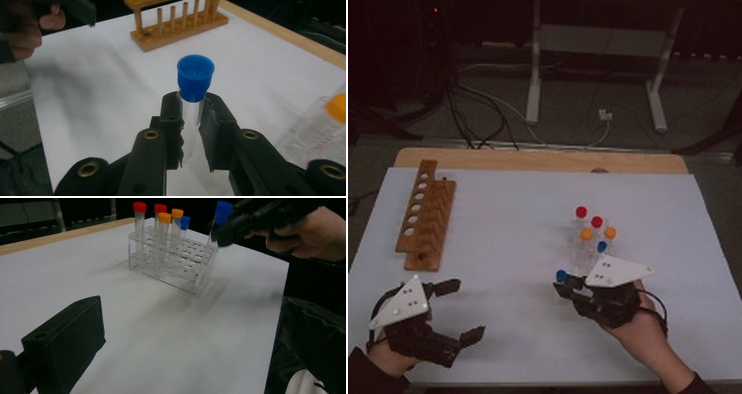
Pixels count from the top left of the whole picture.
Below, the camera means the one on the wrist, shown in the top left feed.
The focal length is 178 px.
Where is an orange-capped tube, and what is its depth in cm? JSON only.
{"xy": [336, 108], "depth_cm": 12.6}
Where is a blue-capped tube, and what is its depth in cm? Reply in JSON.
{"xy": [195, 80], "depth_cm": 6.3}
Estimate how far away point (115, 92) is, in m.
0.29
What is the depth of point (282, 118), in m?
0.26
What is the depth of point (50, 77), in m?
0.31
